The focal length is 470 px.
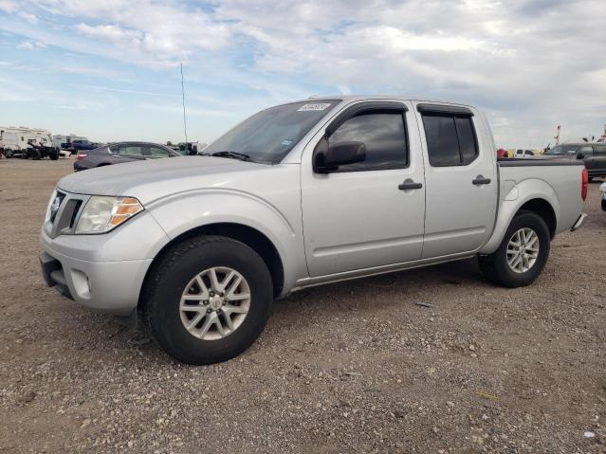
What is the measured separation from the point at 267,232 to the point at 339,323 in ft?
3.56

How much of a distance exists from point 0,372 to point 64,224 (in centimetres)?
97

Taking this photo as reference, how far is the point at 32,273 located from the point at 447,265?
454cm

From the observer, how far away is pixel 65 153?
140 feet

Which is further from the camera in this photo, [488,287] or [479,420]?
[488,287]

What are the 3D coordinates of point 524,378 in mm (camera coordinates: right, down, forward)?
(1355, 927, 2853)

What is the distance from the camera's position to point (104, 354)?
3108mm

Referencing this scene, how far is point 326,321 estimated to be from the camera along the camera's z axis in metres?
3.71

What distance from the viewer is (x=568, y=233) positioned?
769cm

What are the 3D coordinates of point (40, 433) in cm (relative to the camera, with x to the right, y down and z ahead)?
(-129, 101, 229)

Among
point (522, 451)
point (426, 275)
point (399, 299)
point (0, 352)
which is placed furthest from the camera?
point (426, 275)

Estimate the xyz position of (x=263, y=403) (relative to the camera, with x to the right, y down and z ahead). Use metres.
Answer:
(-0.22, 0.97, 2.58)

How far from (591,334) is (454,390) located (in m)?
1.53

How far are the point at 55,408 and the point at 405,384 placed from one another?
195 cm

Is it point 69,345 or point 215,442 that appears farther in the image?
point 69,345

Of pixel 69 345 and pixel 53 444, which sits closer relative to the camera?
pixel 53 444

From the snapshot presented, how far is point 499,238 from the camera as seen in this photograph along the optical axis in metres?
4.33

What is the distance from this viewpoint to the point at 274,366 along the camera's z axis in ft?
9.81

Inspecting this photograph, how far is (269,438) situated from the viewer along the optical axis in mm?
2273

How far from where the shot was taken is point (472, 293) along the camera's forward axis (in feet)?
14.6

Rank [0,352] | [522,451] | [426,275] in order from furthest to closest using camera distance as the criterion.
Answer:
1. [426,275]
2. [0,352]
3. [522,451]

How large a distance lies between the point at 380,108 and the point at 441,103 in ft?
2.40

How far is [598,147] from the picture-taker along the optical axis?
17673mm
